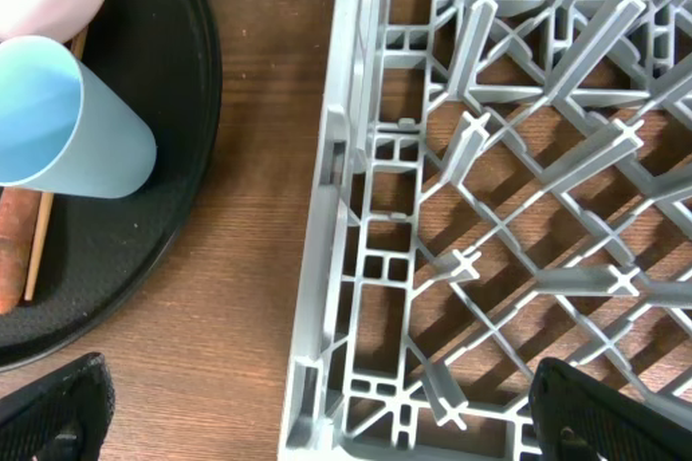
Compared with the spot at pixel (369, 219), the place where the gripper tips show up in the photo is lower.
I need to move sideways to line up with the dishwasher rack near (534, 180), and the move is 12.4 centimeters to the right.
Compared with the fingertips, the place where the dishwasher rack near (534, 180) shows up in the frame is higher.
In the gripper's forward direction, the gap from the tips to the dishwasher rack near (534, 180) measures 16.4 centimeters.
